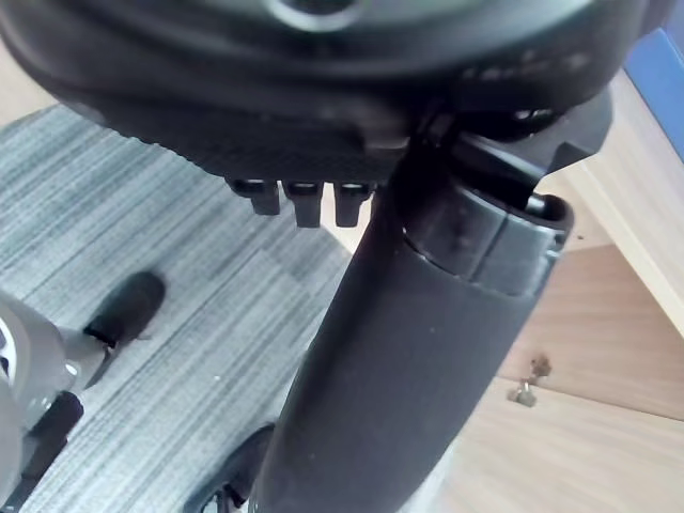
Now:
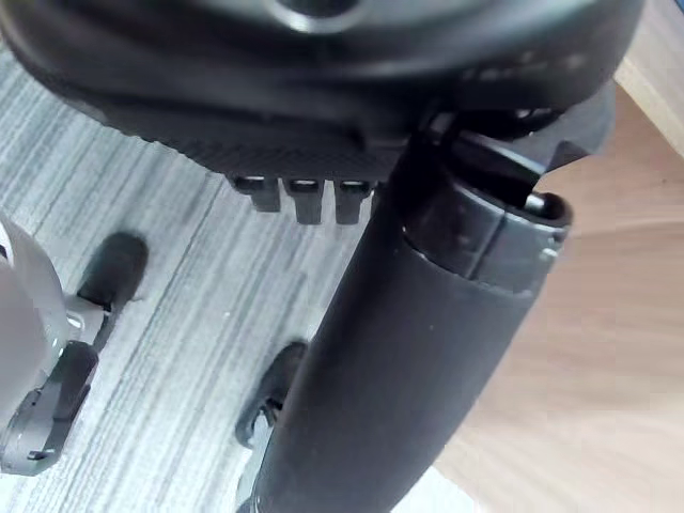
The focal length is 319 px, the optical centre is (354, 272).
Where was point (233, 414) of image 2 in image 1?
[187, 487]
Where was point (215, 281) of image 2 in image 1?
[218, 341]
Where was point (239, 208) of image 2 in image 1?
[265, 277]
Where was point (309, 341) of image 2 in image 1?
hidden
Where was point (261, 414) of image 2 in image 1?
[214, 500]
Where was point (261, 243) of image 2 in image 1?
[274, 314]
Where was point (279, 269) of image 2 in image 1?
[283, 344]
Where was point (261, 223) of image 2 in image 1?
[281, 295]
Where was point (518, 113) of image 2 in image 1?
on the gripper
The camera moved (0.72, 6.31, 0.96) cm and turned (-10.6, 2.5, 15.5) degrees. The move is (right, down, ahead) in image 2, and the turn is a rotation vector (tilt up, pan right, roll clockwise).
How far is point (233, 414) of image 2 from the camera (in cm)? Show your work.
In image 1: (187, 487)
Lens distortion: small
Corrected for the turn = (187, 487) rotated by (10.6, -2.5, -15.5) degrees = (239, 447)
Shift in y = 447 - 414 = 33 px
Pixels from centre = 447 - 272 = 175 px
Depth = (focal length * move down - pixels from centre * move ahead) / shift = (319 * 6.31 - 175 * 0.96) / 33 = (2012.89 - 168) / 33 = 1844.89 / 33 = 55.9 cm
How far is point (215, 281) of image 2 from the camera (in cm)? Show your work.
In image 1: (218, 341)
Lens distortion: small
Corrected for the turn = (218, 341) rotated by (10.6, -2.5, -15.5) degrees = (222, 317)
Shift in y = 317 - 281 = 36 px
Pixels from centre = 317 - 272 = 45 px
Depth = (focal length * move down - pixels from centre * move ahead) / shift = (319 * 6.31 - 45 * 0.96) / 36 = (2012.89 - 43.2) / 36 = 1969.69 / 36 = 54.7 cm
